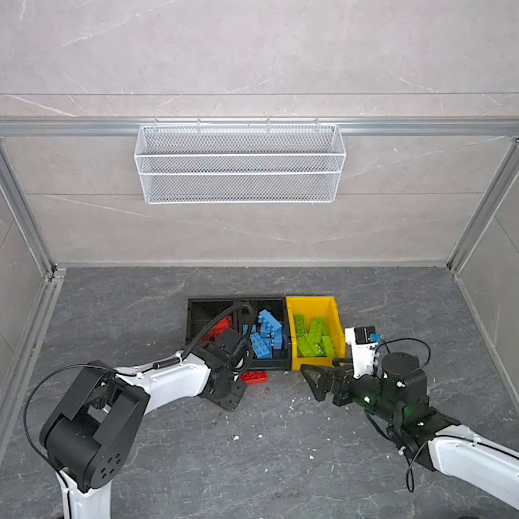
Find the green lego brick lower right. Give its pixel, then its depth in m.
(329, 345), 1.019 m
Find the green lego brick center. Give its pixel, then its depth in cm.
(309, 345), 103.4 cm
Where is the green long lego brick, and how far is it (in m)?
(317, 326), 1.055 m
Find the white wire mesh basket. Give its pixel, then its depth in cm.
(174, 169), 90.3 cm
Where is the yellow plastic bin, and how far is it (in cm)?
(326, 308), 107.3 cm
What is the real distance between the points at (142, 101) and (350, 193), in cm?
54.2
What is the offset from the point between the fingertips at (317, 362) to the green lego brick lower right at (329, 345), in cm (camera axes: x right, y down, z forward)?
6.0, -1.8, 16.0
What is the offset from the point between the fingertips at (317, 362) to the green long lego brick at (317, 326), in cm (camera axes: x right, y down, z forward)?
3.9, -6.1, 19.6
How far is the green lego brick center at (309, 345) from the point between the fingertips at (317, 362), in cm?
17.7
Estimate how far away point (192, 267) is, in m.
1.226
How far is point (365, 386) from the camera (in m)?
0.749
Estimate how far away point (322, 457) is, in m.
0.885
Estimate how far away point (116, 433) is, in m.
0.494
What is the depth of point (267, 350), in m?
1.003
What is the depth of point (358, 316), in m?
1.120
